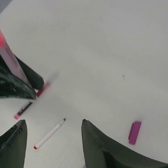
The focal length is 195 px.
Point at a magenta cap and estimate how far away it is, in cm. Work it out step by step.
Pixel: (134, 132)
Edges: (130, 144), (137, 120)
Size in the image = √((137 − 130)² + (144 − 120)²) = 25 px
Physical size ≈ 4.4 cm
Distance from the camera = focal length × physical size / size in the image = 195 × 4.4 / 25 = 34.3 cm
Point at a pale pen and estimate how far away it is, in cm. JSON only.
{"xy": [50, 133], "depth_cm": 39.9}
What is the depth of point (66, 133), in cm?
38.9
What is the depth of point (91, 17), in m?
0.492
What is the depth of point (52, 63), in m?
0.476
